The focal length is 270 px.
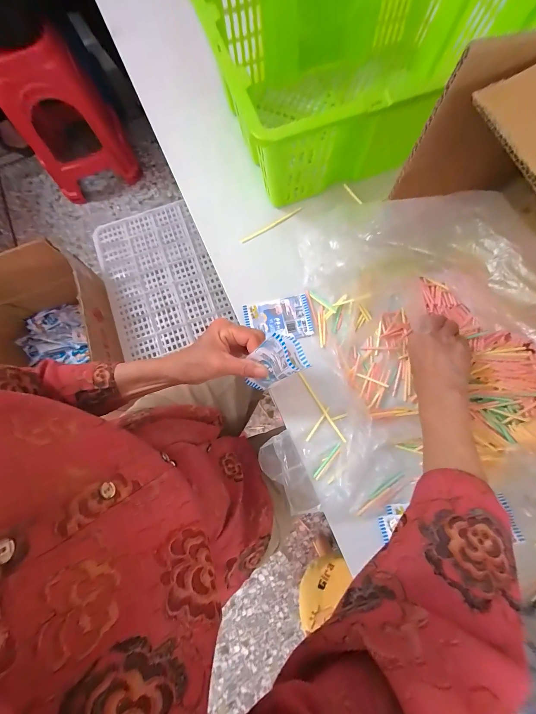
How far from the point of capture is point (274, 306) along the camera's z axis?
0.449 m

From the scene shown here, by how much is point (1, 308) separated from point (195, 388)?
0.848m

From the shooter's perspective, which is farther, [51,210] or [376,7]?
[51,210]

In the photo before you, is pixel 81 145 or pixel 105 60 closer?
pixel 81 145

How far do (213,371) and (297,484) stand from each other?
0.654 feet

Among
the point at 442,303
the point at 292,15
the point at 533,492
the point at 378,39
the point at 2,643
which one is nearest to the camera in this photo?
the point at 2,643

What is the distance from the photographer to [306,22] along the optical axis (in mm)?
489

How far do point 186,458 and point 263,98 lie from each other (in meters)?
0.690

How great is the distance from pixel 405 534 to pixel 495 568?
0.193 feet

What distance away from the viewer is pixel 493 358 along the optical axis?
1.298 ft

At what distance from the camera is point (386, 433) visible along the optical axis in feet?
1.287

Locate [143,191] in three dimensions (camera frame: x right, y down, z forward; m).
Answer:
(-0.568, -0.760, 1.246)

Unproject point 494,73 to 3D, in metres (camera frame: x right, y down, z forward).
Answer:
(0.190, -0.238, 0.228)

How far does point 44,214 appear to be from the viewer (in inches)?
49.15

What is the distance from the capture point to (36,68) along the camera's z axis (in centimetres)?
81.0

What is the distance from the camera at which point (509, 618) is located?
0.181 meters

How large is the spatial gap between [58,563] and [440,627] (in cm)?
25.1

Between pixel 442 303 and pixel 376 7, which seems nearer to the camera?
pixel 442 303

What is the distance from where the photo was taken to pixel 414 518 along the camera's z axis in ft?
0.787

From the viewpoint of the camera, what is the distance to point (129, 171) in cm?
120.3

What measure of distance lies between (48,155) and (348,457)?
1.498 meters

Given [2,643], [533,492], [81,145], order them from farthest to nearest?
[81,145], [533,492], [2,643]

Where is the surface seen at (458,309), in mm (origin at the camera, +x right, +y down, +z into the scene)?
(295, -74, 421)
